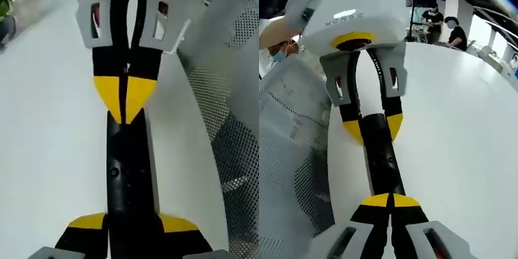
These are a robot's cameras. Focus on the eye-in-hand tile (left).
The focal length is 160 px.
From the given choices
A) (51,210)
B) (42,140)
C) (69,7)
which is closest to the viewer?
(51,210)

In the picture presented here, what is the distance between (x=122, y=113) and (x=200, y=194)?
10.1 cm

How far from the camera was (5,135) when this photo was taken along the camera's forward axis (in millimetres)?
171

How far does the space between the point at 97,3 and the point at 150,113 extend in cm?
12.2

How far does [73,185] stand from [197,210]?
119 mm

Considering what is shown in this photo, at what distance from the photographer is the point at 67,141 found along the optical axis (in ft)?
0.532

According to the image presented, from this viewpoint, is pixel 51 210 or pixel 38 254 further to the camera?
pixel 51 210

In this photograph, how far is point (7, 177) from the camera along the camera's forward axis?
14.3cm

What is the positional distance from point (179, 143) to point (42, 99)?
18.5cm

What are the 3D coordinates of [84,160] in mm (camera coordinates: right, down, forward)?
(-45, 31, 151)

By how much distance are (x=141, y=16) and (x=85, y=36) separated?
0.042 m

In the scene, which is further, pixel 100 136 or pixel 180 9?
pixel 100 136

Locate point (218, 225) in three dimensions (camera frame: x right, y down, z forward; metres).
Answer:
(0.081, 0.088, 0.110)

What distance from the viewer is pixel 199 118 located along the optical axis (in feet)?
0.542

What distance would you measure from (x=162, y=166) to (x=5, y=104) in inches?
9.92

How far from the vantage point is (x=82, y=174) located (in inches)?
5.67

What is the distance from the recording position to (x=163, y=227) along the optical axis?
8.2 cm

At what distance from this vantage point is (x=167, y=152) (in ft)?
0.489

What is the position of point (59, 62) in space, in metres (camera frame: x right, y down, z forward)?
(-0.118, -0.113, 0.233)

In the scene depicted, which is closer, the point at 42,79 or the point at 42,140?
the point at 42,140

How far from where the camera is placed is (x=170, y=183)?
0.442 ft

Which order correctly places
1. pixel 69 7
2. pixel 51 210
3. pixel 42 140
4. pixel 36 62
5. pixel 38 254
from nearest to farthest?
1. pixel 38 254
2. pixel 51 210
3. pixel 42 140
4. pixel 36 62
5. pixel 69 7

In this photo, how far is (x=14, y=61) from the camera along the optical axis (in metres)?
0.265
